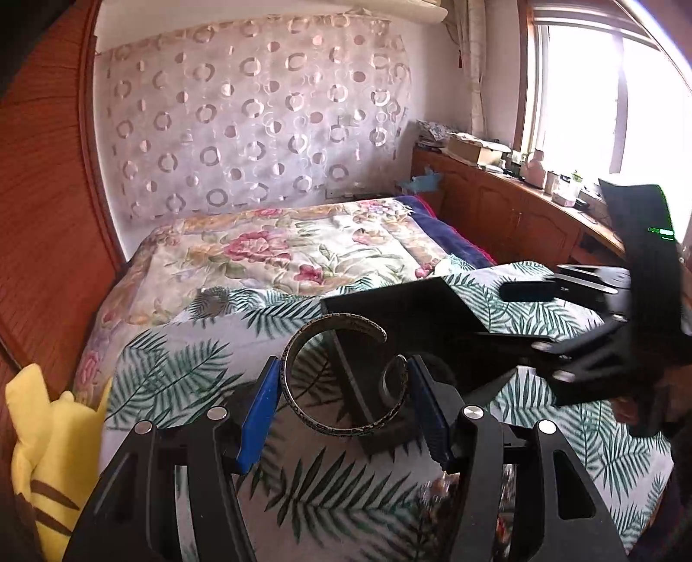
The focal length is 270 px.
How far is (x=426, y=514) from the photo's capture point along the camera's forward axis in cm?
13.6

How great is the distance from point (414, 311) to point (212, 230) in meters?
1.13

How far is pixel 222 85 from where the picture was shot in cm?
123.2

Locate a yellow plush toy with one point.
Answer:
(39, 437)

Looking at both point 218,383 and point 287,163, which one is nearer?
point 218,383

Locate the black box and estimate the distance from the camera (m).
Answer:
(402, 303), 0.262 m

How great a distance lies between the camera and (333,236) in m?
1.08

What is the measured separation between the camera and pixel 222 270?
860 mm

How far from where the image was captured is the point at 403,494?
15.3 centimetres

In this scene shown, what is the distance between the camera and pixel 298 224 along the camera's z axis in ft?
3.89

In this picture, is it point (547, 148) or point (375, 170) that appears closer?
point (547, 148)

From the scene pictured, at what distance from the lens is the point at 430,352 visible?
9.65 inches

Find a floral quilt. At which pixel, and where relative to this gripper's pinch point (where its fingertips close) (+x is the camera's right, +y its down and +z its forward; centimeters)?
[281, 247], offset (-24.9, -21.8, 87.2)

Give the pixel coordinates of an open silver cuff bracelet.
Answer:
(302, 407)

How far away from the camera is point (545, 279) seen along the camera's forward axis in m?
0.17

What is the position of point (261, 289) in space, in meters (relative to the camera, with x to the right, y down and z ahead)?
(-0.242, -0.012, 0.739)

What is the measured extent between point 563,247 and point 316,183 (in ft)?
5.74

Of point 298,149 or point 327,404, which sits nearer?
point 327,404

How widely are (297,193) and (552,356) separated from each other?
6.773 ft

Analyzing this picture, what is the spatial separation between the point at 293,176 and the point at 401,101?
106.1cm

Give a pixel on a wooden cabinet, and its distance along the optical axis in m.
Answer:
[518, 216], 1.230 m

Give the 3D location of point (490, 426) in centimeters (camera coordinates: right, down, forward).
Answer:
(4.3, 3.9, 6.3)
